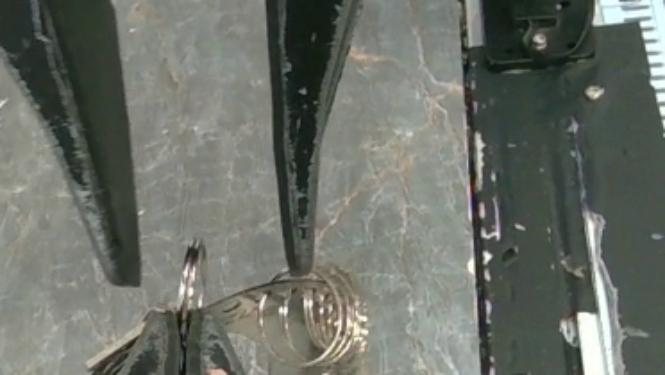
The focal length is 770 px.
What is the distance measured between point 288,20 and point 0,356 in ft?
1.452

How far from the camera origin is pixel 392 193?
1.721 ft

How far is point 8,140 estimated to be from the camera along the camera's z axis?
0.599 m

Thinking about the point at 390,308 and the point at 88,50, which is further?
the point at 390,308

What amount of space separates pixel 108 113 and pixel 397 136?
41.2cm

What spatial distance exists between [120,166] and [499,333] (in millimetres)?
348

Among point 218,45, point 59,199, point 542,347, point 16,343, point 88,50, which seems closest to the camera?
point 88,50

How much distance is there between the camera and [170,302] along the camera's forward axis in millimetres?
496

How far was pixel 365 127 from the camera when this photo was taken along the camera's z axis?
1.830ft

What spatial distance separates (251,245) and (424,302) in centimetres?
11.9

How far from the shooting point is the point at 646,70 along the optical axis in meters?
0.551

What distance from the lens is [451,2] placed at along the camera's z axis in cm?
61.6

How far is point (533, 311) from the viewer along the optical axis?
466 mm

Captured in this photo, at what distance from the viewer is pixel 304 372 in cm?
45.7

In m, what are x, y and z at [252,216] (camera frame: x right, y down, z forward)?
(-0.056, 0.020, 0.526)

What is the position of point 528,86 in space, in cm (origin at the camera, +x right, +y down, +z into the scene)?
(12.8, -6.7, 55.9)

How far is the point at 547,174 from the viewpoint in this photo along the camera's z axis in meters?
0.518

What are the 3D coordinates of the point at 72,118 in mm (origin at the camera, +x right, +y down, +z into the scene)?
(-46, -12, 132)

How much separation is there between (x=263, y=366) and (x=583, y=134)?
25.1 cm

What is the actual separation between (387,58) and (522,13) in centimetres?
9.6

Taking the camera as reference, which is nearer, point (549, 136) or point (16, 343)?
point (16, 343)

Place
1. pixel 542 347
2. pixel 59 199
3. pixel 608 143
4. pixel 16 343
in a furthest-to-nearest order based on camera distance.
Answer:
1. pixel 59 199
2. pixel 608 143
3. pixel 16 343
4. pixel 542 347

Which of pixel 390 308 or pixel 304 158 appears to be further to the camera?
pixel 390 308
